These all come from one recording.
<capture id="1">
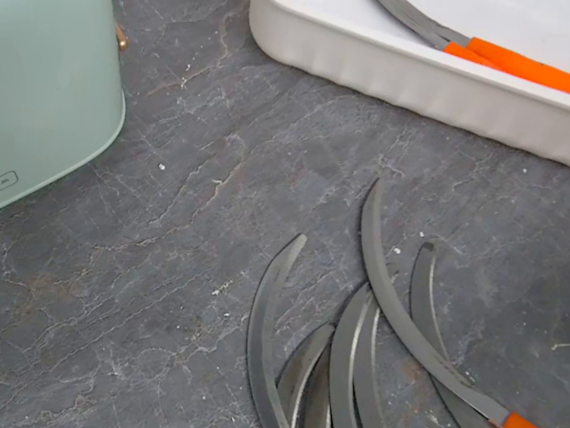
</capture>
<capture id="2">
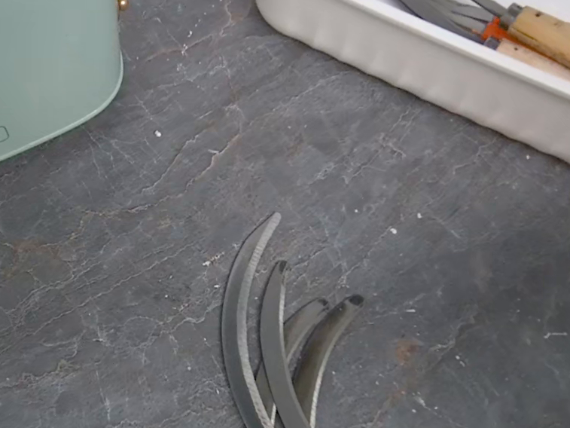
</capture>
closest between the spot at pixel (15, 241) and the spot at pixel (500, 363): The spot at pixel (15, 241).
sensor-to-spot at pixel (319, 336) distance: 0.334 meters.
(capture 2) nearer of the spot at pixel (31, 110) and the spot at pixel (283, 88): The spot at pixel (31, 110).
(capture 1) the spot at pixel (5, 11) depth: 0.220 meters.
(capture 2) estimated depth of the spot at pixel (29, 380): 0.276 meters.
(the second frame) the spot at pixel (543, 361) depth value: 0.367 meters.
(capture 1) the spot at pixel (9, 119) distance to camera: 0.263 meters.
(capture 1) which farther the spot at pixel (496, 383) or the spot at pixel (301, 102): The spot at pixel (301, 102).
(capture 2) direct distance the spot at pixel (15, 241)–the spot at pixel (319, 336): 0.208 meters.
